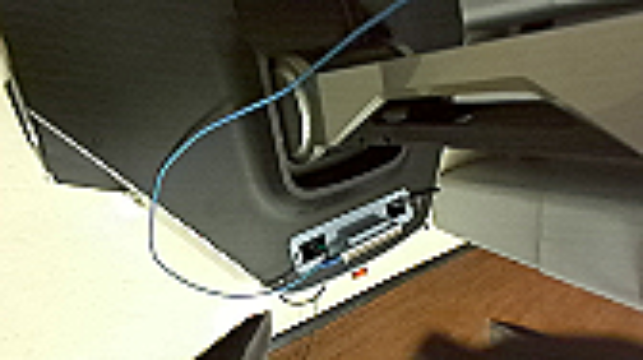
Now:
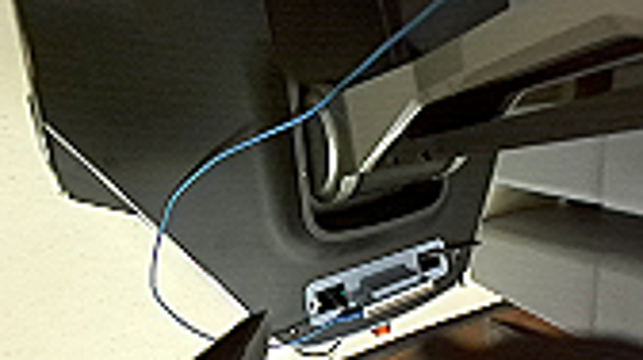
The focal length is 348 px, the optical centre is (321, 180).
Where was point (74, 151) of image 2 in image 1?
[63, 135]
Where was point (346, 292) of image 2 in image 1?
[326, 242]
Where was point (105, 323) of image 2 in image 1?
[99, 299]
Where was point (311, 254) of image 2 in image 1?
[293, 211]
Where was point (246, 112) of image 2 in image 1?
[221, 89]
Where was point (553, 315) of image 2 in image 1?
[502, 247]
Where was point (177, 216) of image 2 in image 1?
[168, 187]
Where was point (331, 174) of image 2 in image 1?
[304, 140]
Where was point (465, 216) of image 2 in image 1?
[425, 166]
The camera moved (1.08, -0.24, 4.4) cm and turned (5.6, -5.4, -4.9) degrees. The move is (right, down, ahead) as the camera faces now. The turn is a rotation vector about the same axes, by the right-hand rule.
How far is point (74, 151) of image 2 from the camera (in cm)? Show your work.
Same point in image 1: (63, 135)
Lens distortion: small
Without the rotation = (63, 135) rotated by (-5.6, 5.4, 4.9) degrees = (116, 152)
Shift in x = 116 - 74 = 42 px
Pixels from centre = 116 - 321 = -205 px
Depth = (focal length × move right - pixels from centre × move ahead) / shift = (348 × 1.08 - (-205) × 4.4) / 42 = (375.84 - (-902)) / 42 = 1277.84 / 42 = 30.4 cm
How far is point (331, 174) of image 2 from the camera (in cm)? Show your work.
Same point in image 1: (304, 140)
Lens distortion: small
Without the rotation = (304, 140) rotated by (-5.6, 5.4, 4.9) degrees = (339, 174)
Shift in x = 339 - 331 = 8 px, too small to triangulate
Estimated depth ≈ 33.3 cm
